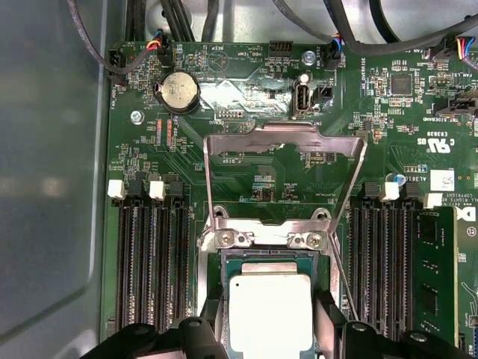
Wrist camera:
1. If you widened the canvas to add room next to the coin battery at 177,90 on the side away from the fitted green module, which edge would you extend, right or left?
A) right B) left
B) left
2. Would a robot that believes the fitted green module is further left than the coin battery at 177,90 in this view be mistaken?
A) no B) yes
B) yes
